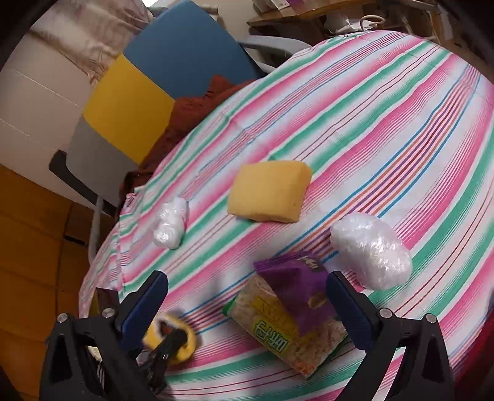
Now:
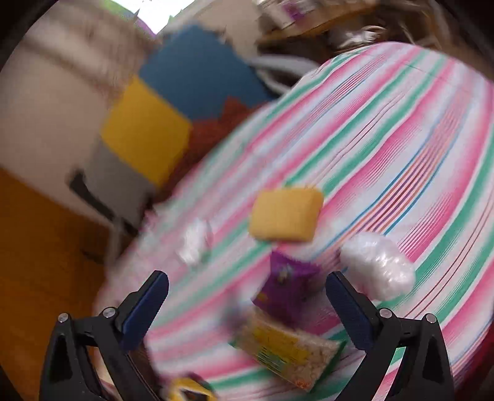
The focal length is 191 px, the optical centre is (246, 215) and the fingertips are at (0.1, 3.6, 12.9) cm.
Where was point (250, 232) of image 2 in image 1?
[229, 207]
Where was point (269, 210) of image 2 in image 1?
[251, 185]
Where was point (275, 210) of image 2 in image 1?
[258, 184]
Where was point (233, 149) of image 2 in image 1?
[216, 123]
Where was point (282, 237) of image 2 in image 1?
[264, 213]
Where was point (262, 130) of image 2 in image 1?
[247, 104]
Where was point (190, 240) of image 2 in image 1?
[167, 219]
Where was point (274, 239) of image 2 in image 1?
[256, 216]
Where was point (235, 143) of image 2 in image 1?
[218, 117]
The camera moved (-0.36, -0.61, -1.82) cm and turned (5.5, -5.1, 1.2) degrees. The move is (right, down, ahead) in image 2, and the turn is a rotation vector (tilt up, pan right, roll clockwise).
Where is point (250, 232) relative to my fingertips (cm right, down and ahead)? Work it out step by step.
Same point in image 1: (229, 207)
Lens distortion: small
With the camera's turn undone = (229, 207) rotated by (-5.5, 5.1, -1.2) degrees = (246, 226)
Disparity in y = 226 − 232 = -6 px, too small to triangulate
Estimated depth ≈ 20.1 cm
Right of the camera = (x − centre x) × depth ÷ focal length = (250 − 246) × 20.1 ÷ 191 = 0.4 cm
Down from the camera = (y − centre y) × depth ÷ focal length = (232 − 215) × 20.1 ÷ 191 = 1.8 cm
Offset = (right, down, depth) − fingertips = (0.4, 1.8, 20.1) − (0.1, 3.6, 12.9) = (0.3, -1.8, 7.2) cm
Between the fingers? no
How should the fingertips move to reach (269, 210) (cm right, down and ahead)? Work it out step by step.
Same point in image 1: (251, 185)
Lens distortion: small
With the camera's turn undone = (251, 185) rotated by (-5.5, 5.1, -1.2) degrees = (268, 203)
Disparity in y = 203 − 210 = -7 px, too small to triangulate
Estimated depth ≈ 19.1 cm
Right of the camera = (x − centre x) × depth ÷ focal length = (269 − 246) × 19.1 ÷ 191 = 2.3 cm
Down from the camera = (y − centre y) × depth ÷ focal length = (210 − 215) × 19.1 ÷ 191 = -0.5 cm
Offset = (right, down, depth) − fingertips = (2.3, -0.5, 19.1) − (0.1, 3.6, 12.9) = (2.2, -4.1, 6.2) cm
Between the fingers? no
